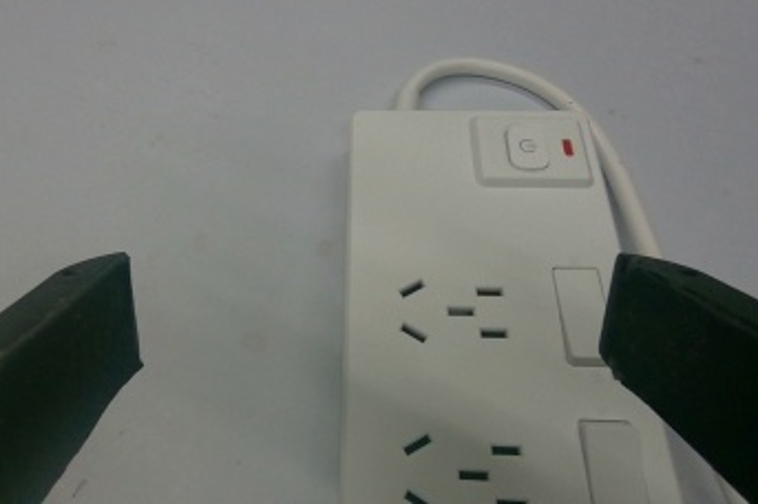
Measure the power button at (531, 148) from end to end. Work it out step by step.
True size: about 1.2 cm
Edge pixels: (509, 148), (544, 148)
Size in pixels = 544 - 509 = 35 px
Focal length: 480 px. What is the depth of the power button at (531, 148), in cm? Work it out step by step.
Depth = focal length * true size / size in pixels = 480 * 1.2 / 35 = 16.5 cm
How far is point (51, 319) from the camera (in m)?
0.067
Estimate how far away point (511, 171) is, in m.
0.161
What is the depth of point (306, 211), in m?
0.190
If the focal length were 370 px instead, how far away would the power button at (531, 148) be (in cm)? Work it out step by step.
Depth = focal length * true size / size in pixels = 370 * 1.2 / 35 = 12.7 cm
